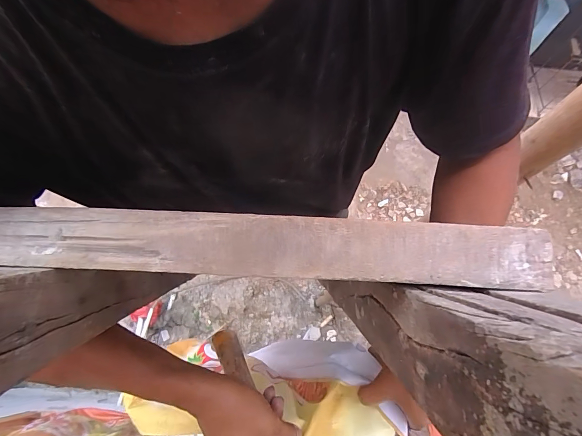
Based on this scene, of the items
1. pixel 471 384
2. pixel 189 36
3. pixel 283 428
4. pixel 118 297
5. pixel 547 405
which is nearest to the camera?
pixel 547 405

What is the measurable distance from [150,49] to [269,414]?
32.1 centimetres

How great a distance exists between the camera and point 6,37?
15.7 centimetres

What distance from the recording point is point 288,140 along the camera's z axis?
0.239 metres

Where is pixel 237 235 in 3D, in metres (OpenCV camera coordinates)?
(-0.034, 0.011, 0.204)

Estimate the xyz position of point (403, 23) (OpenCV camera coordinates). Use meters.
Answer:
(0.071, -0.123, 0.210)

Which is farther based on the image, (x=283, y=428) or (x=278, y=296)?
(x=278, y=296)

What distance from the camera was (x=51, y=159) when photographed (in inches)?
8.55

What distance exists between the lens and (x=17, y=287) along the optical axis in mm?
167

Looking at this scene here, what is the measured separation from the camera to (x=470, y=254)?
212mm

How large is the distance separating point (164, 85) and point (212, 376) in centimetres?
27.7

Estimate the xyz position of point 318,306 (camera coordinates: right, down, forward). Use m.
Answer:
(0.188, 0.630, 2.334)

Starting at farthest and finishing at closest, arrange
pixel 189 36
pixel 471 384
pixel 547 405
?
pixel 189 36 → pixel 471 384 → pixel 547 405

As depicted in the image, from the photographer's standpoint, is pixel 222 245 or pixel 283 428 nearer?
pixel 222 245

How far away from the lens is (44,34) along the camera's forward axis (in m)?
0.155

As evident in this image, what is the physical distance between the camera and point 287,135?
0.234 meters

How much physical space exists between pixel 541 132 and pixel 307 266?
1.292 feet

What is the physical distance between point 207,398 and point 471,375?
257mm

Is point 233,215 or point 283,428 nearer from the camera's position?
point 233,215

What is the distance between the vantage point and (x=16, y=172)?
0.219m

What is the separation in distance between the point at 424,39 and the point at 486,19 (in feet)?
0.134

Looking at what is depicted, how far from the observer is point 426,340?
18.2 centimetres

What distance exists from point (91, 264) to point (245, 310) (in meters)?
2.086
